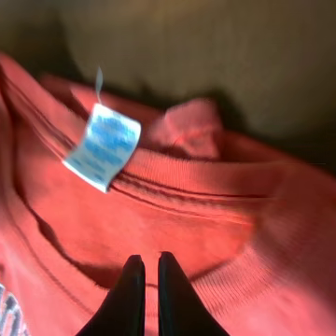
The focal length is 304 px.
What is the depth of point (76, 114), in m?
0.169
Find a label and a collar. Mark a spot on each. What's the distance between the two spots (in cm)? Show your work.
Label: at (102, 145), depth ≈ 14.9 cm
Collar: at (188, 173), depth ≈ 12.9 cm
Offset in the image plane ≈ 4.2 cm
Depth offset = 14.9 − 12.9 = 2.0 cm
Straight-line distance = √(offset in the image plane² + depth offset²) = √(4.2² + 2.0²) = 4.7 cm
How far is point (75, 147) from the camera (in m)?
0.166
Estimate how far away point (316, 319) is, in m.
0.101
